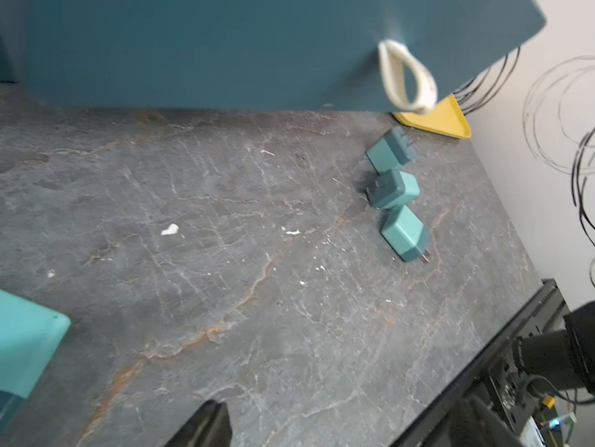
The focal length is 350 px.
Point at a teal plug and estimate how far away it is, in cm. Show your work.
Location: (403, 230)
Edge pixels: (392, 247), (423, 223)
Apparent span = sqrt((423 - 392)^2 + (247 - 223)^2) = 39 px
Physical span ≈ 4.3 cm
Depth = focal length * physical span / apparent span = 350 * 4.3 / 39 = 38.6 cm
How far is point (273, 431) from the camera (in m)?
0.22
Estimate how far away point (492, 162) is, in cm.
75.0
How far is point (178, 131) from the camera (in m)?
0.26
